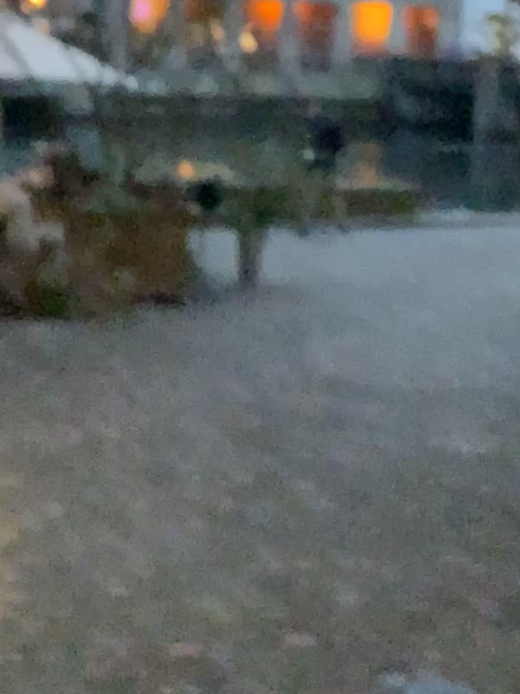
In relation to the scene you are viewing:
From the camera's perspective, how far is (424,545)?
187 inches

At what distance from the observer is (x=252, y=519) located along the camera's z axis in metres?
4.97

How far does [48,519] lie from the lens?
15.8ft

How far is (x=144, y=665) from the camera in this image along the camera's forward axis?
3.61 metres

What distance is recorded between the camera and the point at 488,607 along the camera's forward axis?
4.14 metres

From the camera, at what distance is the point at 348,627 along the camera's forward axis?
3.94 metres
